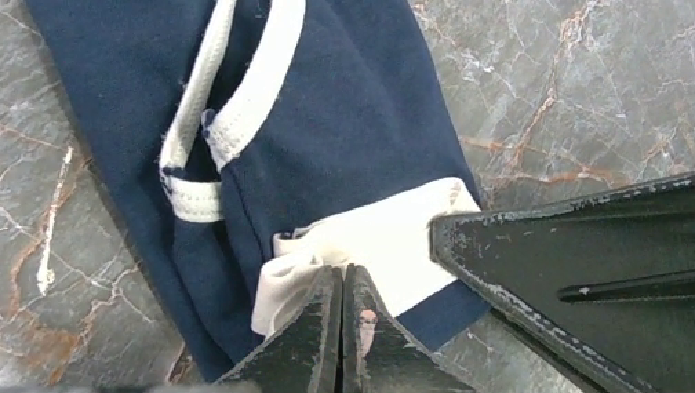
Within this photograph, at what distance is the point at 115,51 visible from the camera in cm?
14.4

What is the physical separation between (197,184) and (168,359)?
1.66 inches

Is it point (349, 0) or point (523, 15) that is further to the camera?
point (523, 15)

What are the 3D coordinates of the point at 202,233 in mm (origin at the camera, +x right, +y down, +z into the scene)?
(-35, 9, 144)

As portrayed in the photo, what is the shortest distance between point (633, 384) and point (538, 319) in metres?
0.024

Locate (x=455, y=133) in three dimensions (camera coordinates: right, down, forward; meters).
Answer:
(0.032, -0.019, 0.177)

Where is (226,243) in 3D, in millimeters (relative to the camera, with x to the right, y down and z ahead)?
(-30, 12, 146)

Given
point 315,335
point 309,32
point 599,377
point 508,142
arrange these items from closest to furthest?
1. point 315,335
2. point 599,377
3. point 309,32
4. point 508,142

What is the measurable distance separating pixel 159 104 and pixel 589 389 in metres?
0.124

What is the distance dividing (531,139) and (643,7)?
85mm

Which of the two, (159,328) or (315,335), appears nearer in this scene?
(315,335)

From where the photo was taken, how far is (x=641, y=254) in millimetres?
140

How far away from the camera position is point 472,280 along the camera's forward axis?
0.151m

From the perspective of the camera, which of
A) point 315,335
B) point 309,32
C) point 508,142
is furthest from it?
point 508,142

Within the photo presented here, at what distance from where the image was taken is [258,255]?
5.77 inches

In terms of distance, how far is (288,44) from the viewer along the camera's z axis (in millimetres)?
154

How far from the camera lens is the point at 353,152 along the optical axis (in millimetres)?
157

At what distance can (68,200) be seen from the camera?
136mm

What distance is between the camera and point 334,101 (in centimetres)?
15.8

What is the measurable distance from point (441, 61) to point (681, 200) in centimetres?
8.1

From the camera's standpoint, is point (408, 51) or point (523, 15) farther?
point (523, 15)

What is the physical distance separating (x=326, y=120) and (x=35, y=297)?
0.080 meters

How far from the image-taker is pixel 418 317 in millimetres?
158
